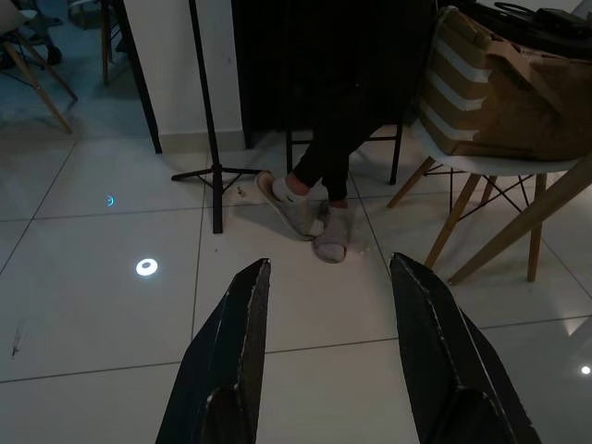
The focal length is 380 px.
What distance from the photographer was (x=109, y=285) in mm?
983

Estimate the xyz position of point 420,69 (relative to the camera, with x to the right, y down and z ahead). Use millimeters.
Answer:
(272, -340, 875)

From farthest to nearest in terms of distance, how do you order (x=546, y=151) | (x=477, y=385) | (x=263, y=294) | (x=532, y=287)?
(x=532, y=287) → (x=546, y=151) → (x=263, y=294) → (x=477, y=385)

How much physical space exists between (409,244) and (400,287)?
3.573 ft

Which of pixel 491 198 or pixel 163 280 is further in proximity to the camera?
pixel 491 198

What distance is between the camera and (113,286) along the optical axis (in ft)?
3.227

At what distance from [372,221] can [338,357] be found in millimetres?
473

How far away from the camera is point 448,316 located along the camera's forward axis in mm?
78

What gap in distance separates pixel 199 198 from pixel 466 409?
4.068 feet

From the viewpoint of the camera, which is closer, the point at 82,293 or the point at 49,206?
the point at 82,293

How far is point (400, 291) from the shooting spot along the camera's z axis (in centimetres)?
9.4

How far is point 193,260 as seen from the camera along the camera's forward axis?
1060 millimetres

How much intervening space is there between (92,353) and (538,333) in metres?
1.086

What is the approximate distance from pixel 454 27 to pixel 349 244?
0.609m

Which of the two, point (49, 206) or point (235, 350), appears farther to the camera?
point (49, 206)

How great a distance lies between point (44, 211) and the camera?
1176 millimetres

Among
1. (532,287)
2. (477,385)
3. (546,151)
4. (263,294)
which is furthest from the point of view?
(532,287)

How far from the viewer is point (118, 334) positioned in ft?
2.923

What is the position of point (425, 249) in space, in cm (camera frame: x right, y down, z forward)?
(36.6, 9.2, 113.2)

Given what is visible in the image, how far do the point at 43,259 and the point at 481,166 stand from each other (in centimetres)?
112.6

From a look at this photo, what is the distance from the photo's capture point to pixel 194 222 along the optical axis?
1.167m

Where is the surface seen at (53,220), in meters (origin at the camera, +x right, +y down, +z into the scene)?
(-0.751, 0.007, 1.146)

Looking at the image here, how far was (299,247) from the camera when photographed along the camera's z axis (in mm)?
1117
